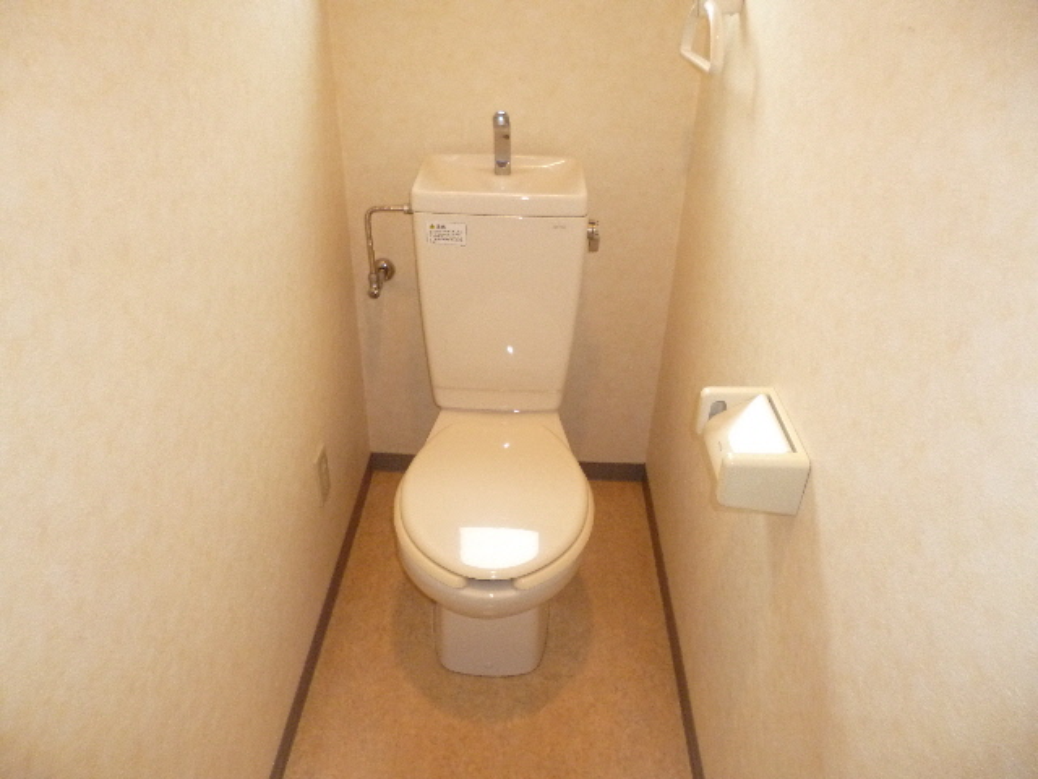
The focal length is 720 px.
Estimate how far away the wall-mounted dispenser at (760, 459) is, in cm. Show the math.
Edge pixels: (752, 387), (752, 511)
True size ≈ 15.8 cm
Size in the image = 511 − 387 = 124 px
Depth = focal length × true size ÷ size in the image = 720 × 15.8 ÷ 124 = 91.7 cm
